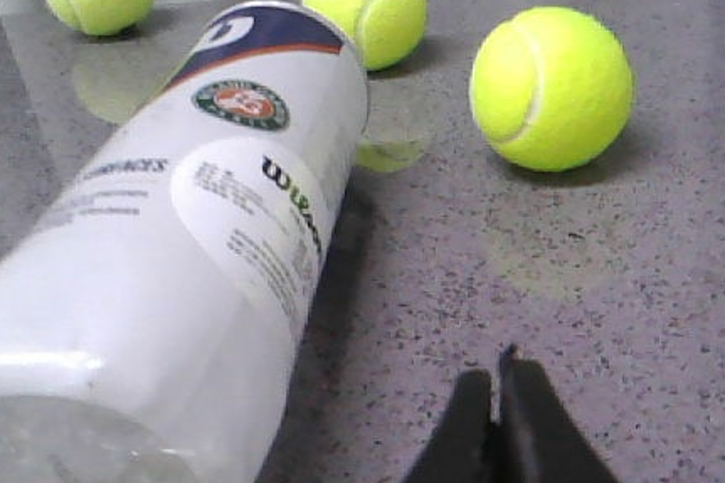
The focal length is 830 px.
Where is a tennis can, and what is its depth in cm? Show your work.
Position in the image: (190, 273)
Opposite edges: (24, 240), (306, 323)
Size in pixels = sqrt((306 - 24)^2 + (323 - 240)^2) = 294 px
Physical size: about 6.8 cm
Distance = focal length * physical size / size in pixels = 830 * 6.8 / 294 = 19.2 cm
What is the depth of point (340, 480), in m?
0.21
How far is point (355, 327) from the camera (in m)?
0.27
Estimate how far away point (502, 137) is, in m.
0.33
